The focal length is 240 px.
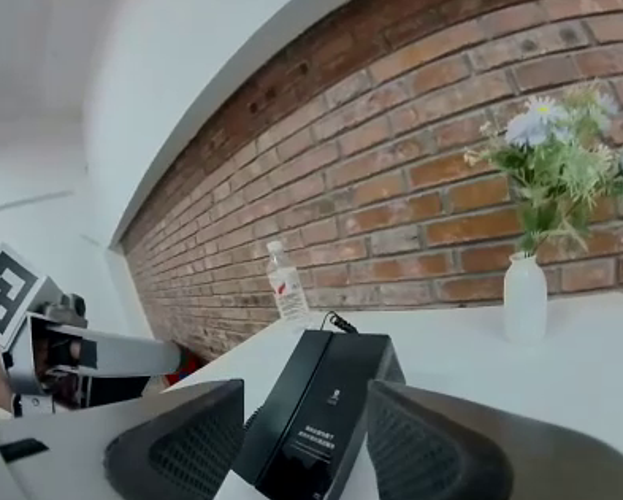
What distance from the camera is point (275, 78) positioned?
1.909 feet

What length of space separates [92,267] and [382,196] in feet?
9.176

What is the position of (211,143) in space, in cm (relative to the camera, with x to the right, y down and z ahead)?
(-35.9, -39.3, 80.1)

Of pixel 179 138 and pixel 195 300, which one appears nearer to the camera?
pixel 179 138

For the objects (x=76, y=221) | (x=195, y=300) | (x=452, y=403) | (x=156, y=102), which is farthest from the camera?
(x=76, y=221)

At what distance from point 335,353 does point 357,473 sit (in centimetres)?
12.6

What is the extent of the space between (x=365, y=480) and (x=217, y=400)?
193 millimetres

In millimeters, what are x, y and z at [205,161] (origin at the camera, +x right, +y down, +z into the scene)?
(-403, -346, 847)

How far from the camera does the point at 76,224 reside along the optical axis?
6.159ft

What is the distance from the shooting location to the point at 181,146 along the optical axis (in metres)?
0.824

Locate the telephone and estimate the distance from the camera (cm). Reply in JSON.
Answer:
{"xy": [322, 419], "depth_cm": 19.6}

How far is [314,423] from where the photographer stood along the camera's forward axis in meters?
0.197

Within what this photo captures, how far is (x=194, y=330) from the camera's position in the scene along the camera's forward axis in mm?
1324

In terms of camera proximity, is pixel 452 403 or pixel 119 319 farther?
pixel 119 319

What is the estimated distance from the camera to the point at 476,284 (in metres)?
0.418

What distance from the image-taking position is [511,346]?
0.281m

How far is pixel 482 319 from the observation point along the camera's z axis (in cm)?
37.8

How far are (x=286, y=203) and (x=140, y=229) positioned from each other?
1.474 m
